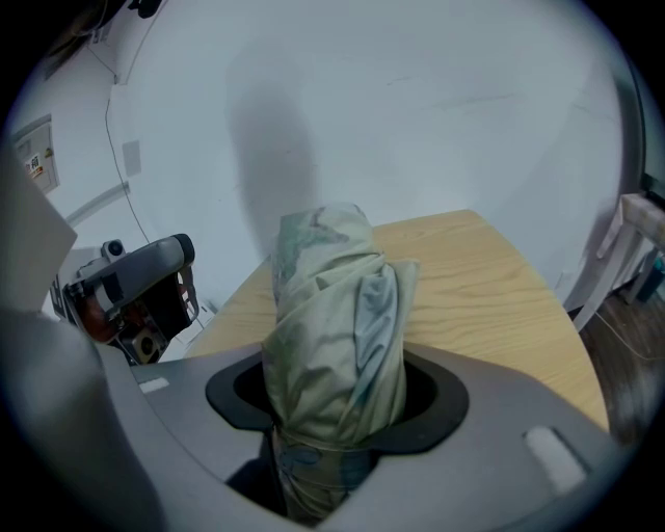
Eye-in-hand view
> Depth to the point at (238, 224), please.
499 millimeters.
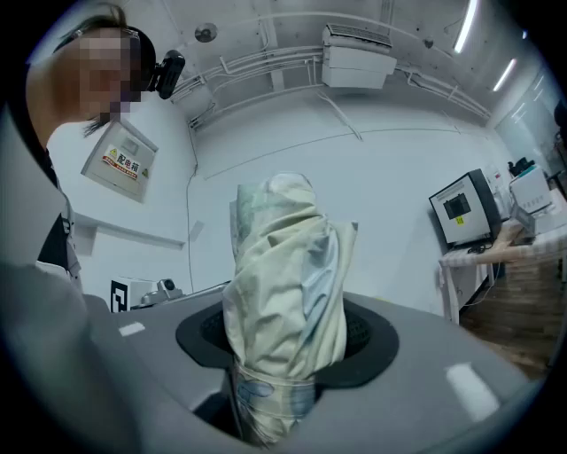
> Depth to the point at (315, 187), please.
1034 millimeters.
